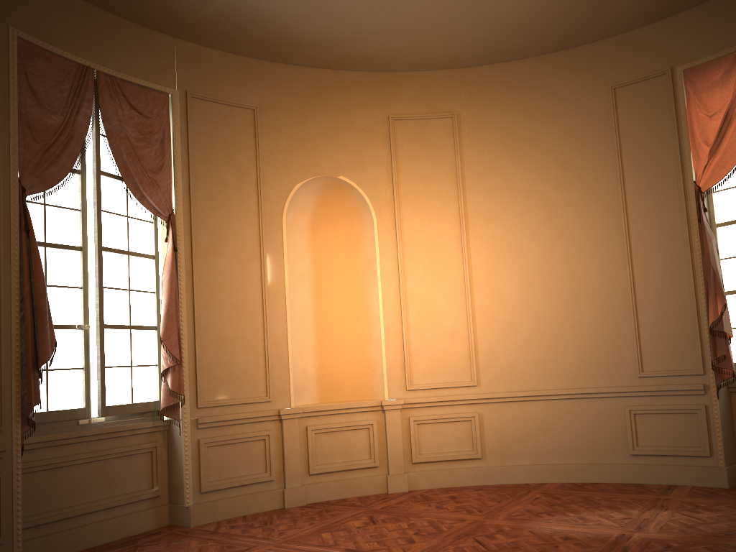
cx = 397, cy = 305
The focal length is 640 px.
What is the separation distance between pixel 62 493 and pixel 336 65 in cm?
457

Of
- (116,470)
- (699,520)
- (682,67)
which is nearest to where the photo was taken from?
(699,520)

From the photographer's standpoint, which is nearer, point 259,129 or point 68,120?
point 68,120

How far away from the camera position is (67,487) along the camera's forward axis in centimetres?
475

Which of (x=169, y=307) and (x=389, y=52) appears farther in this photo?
(x=389, y=52)

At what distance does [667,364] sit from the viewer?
5795mm

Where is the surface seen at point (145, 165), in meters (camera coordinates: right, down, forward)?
(-2.12, -1.18, 5.37)

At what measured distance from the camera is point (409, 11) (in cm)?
553

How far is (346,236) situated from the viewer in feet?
22.1

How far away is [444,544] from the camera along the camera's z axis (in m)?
4.31

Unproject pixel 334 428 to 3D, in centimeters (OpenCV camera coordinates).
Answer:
(-60, 118, 609)

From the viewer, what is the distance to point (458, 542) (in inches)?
171

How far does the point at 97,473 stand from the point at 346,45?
4.33 meters

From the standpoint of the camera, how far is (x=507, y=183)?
6479mm

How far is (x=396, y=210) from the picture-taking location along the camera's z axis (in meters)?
6.47

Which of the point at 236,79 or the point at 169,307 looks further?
the point at 236,79

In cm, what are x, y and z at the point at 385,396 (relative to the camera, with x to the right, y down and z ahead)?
(-12, 90, 628)

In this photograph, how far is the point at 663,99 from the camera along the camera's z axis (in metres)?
5.90

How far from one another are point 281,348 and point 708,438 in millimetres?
3891

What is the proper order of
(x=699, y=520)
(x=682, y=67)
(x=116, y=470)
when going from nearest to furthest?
(x=699, y=520), (x=116, y=470), (x=682, y=67)

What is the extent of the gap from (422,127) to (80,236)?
3.43 metres

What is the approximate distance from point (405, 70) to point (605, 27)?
199 centimetres

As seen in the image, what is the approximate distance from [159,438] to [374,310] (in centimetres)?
235
